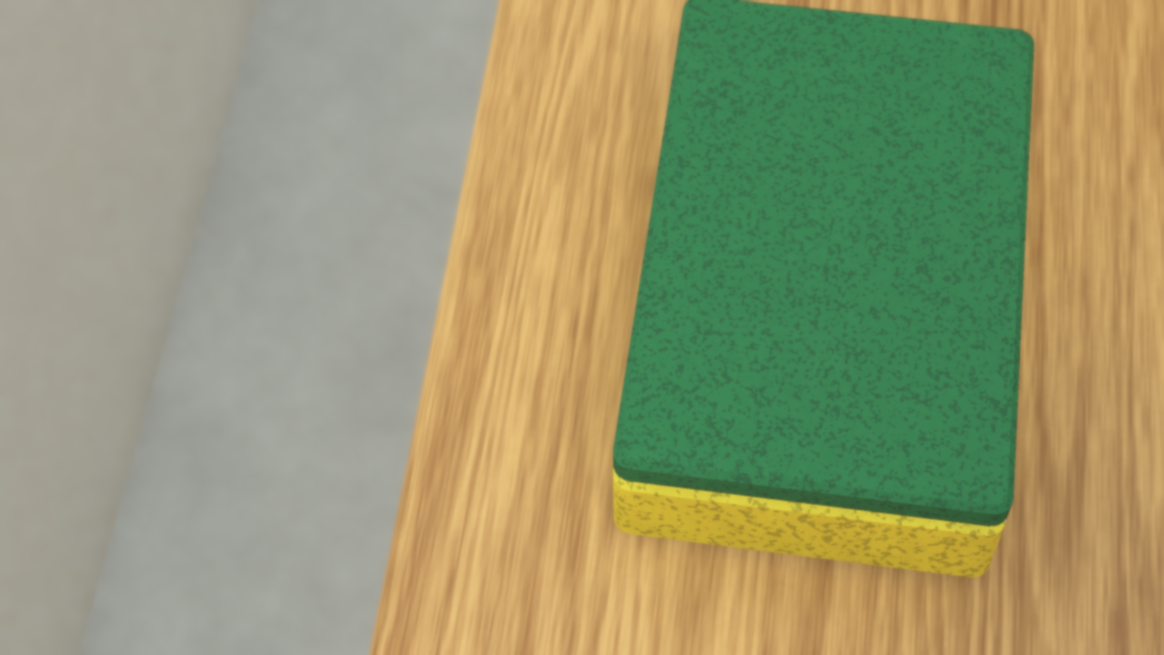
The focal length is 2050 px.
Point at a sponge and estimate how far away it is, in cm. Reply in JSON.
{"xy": [832, 289], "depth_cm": 30.3}
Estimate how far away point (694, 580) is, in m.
0.306
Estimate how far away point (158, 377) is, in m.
1.201
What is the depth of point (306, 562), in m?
1.139
